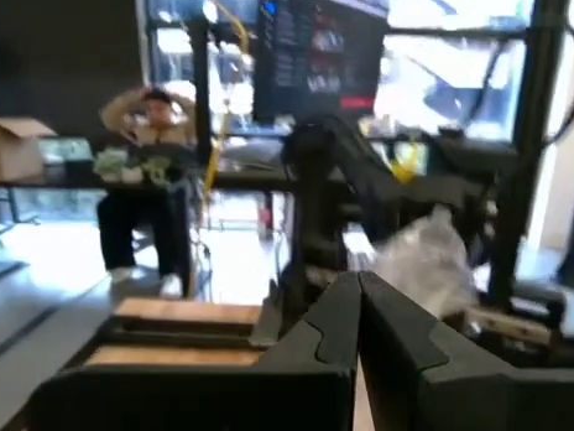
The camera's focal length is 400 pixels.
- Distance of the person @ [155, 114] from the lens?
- Around 2.41 meters
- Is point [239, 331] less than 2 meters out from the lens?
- Yes
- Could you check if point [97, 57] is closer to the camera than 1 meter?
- No
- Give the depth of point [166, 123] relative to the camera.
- Around 2.34 meters
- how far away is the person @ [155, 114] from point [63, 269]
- Around 1.53 meters
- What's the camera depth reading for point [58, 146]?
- Around 2.53 meters
